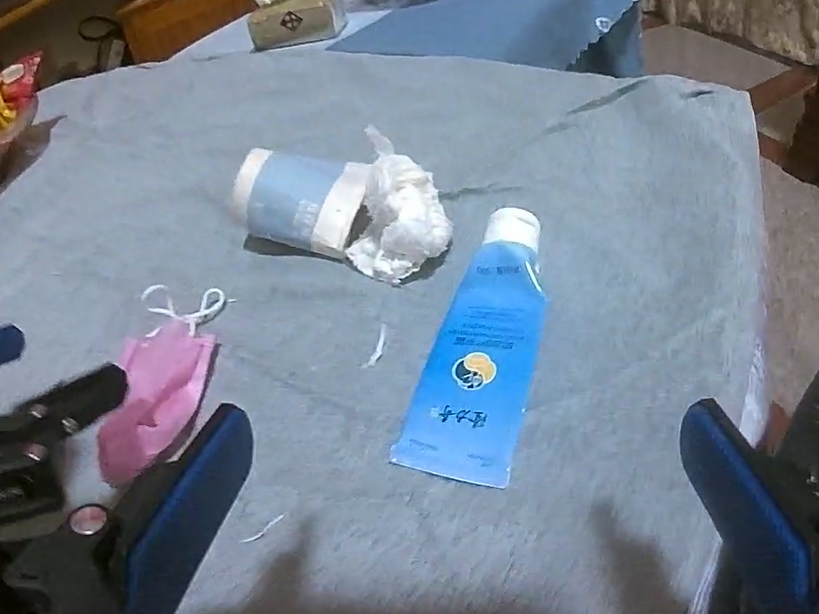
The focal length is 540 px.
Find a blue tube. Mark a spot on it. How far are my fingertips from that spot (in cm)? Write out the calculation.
Where the fingertips would meet: at (470, 401), depth ≈ 12.9 cm
Blue tube: at (480, 352), depth ≈ 22.5 cm
Forward = object depth - fingertip depth = 22.5 - 12.9 = 9.6 cm
Right of the fingertips ≈ 0.5 cm
Down from the fingertips ≈ 0.6 cm
Straight-line distance = √(forward² + right² + down²) = √(9.6² + 0.5² + 0.6²) = 9.6 cm
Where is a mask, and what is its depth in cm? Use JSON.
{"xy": [158, 400], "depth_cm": 20.3}
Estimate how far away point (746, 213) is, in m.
0.26
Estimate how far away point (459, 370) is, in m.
0.22
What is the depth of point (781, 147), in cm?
123.4
